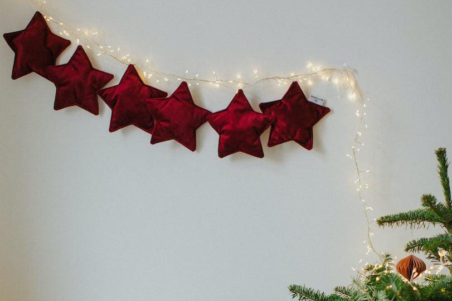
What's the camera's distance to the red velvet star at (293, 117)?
2.18m
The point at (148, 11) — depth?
2.17m
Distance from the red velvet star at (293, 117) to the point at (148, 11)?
0.43m
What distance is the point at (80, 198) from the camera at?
2.17m
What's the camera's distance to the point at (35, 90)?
2.15m
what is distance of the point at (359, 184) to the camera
2.22m
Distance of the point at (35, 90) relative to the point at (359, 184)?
0.82m
